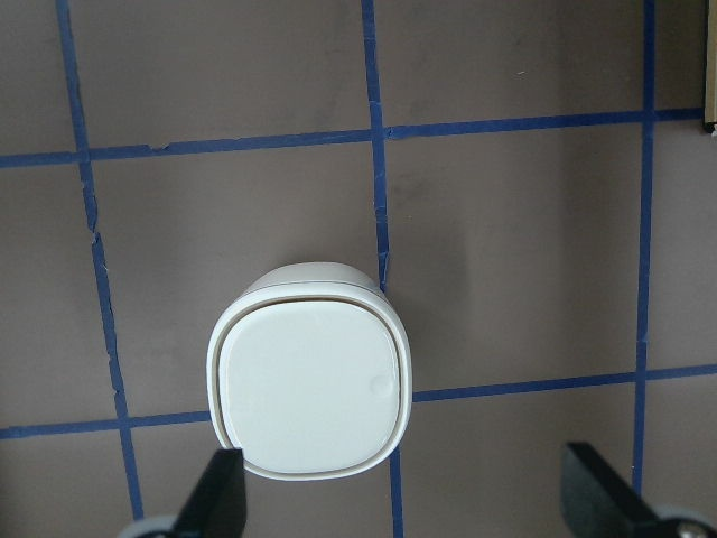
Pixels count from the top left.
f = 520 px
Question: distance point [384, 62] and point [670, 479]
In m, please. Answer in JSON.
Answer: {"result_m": 0.481}

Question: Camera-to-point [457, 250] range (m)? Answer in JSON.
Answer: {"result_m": 0.456}

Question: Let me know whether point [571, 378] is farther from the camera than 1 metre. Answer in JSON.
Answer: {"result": false}

